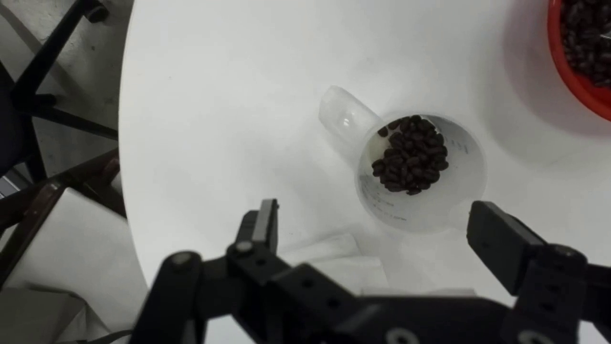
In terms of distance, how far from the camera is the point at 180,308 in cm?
8.6

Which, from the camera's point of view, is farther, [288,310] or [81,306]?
[81,306]

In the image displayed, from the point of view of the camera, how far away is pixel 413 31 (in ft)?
0.928

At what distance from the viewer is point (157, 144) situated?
0.352 meters

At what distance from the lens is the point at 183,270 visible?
0.329 ft

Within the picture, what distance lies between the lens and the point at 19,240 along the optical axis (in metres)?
0.596

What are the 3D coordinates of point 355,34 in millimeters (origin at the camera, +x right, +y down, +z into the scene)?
(40, -115, 290)

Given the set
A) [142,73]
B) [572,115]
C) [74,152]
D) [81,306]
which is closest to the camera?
[572,115]

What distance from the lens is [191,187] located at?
1.167ft

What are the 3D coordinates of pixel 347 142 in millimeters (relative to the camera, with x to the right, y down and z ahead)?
(36, -28, 314)

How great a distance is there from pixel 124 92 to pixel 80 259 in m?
0.410

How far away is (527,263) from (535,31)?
0.741 feet

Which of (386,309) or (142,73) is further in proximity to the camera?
(142,73)

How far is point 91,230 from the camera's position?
1.886 ft

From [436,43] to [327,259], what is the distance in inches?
8.36

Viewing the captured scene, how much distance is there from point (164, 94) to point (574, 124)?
0.357 meters

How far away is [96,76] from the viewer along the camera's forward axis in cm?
113.1

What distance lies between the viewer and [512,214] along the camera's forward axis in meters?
0.310

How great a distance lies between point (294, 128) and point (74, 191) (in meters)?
0.422

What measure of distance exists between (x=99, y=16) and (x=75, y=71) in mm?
207

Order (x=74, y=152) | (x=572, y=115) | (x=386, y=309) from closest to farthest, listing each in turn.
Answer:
(x=386, y=309), (x=572, y=115), (x=74, y=152)

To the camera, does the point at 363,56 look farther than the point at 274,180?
No

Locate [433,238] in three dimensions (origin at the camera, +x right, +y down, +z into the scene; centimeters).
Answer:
(11.8, 6.1, 32.6)
